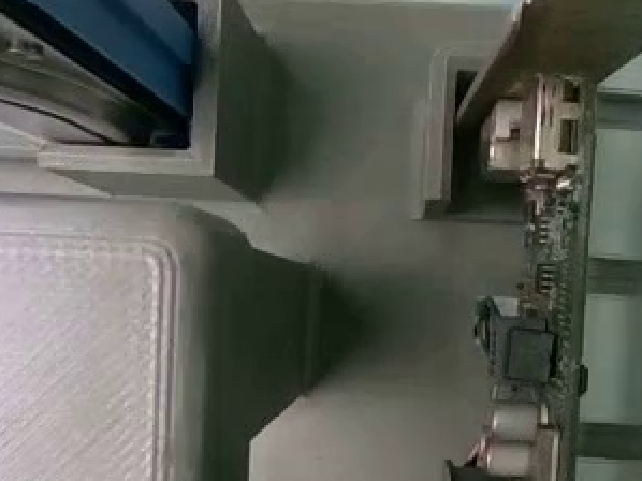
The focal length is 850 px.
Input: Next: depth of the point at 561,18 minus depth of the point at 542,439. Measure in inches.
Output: -1.2
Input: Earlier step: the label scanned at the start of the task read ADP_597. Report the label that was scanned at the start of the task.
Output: The label scanned at the start was ADP_597.
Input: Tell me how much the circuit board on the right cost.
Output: I can't tell the circuit board's price from a photo.
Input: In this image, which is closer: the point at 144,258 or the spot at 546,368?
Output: point at 144,258
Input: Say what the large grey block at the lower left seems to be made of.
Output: It seems to be made of grey plastic, possibly 3D printed.
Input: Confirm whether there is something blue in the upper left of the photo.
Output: Yes, there is.
